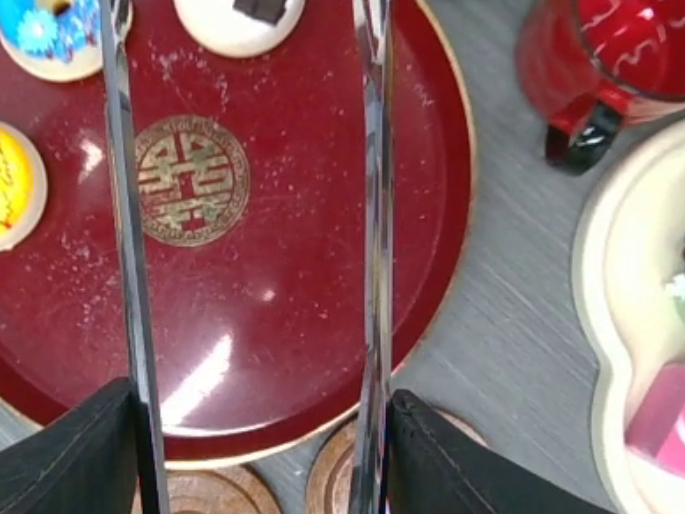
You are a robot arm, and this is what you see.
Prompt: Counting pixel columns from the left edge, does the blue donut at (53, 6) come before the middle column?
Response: yes

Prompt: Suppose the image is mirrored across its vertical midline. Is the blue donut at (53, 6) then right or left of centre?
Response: right

